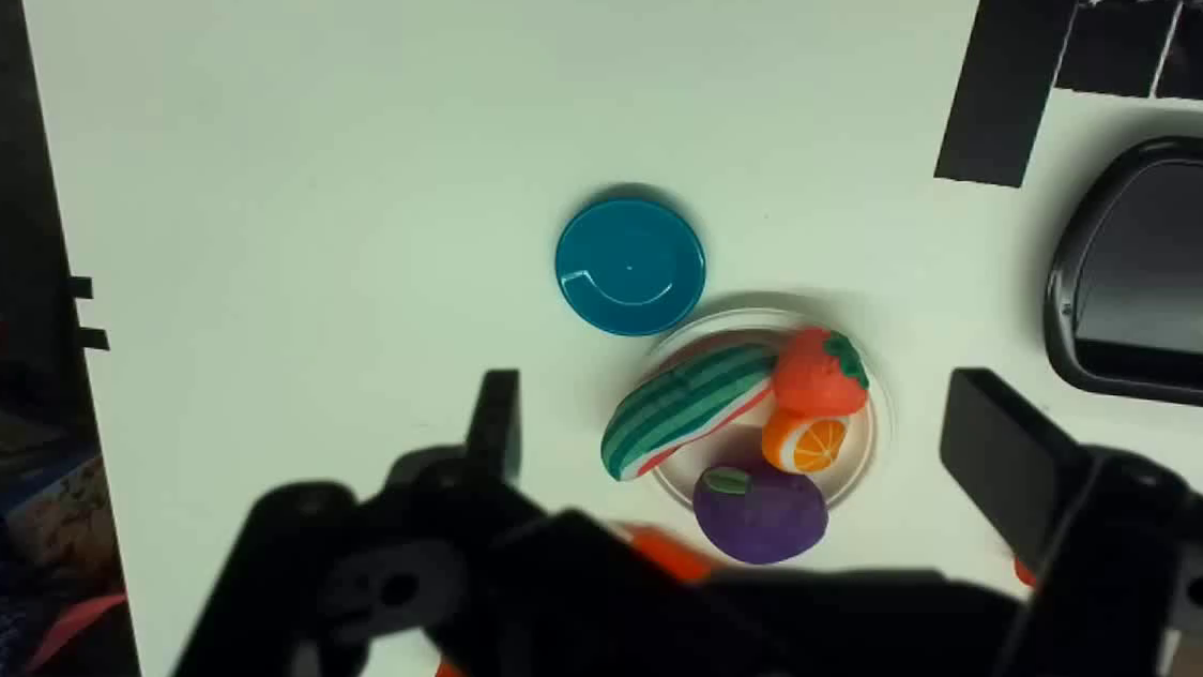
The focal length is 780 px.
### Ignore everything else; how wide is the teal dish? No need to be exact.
10 centimeters

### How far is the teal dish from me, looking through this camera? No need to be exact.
53 centimeters

